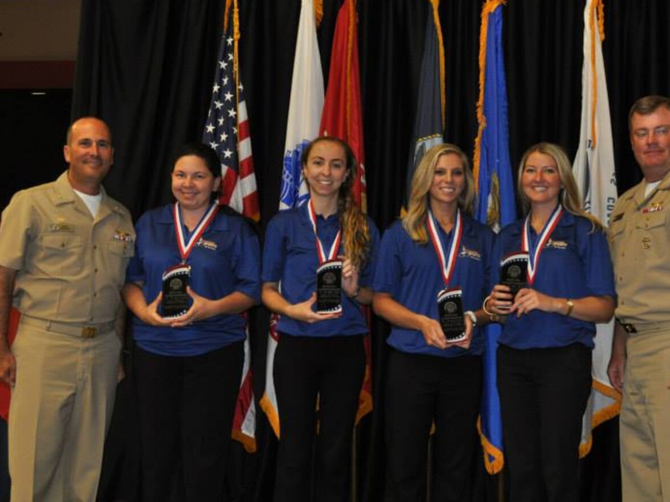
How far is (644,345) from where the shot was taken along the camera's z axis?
2514 millimetres

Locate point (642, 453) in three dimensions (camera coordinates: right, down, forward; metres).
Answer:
(1.16, 0.77, 2.52)

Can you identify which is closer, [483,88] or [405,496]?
[405,496]

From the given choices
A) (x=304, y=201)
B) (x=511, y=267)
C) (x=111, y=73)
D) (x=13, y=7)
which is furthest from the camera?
(x=13, y=7)

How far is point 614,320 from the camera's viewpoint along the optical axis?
3.06 metres

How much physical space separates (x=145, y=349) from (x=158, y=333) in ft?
0.27

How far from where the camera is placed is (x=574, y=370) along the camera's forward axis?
2.45 meters

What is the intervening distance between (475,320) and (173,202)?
1754 mm

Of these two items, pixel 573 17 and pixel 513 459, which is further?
pixel 573 17

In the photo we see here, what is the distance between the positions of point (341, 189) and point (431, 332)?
755mm

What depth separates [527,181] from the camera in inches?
107

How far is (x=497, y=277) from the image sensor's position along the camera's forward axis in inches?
108

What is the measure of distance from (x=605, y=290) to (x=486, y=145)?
1.07 m

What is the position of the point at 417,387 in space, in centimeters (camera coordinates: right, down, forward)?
(31, 52, 257)

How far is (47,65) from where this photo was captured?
19.1 ft

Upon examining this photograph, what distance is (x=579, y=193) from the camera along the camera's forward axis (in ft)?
9.62

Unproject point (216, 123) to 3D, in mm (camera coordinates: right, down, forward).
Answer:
(-603, -655, 3566)

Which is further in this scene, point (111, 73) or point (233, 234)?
point (111, 73)

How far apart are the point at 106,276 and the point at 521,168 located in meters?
1.77

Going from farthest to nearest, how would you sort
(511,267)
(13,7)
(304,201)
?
(13,7) → (304,201) → (511,267)

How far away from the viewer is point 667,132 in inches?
99.3

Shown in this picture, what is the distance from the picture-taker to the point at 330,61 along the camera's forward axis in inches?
143

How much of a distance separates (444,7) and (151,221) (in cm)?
193
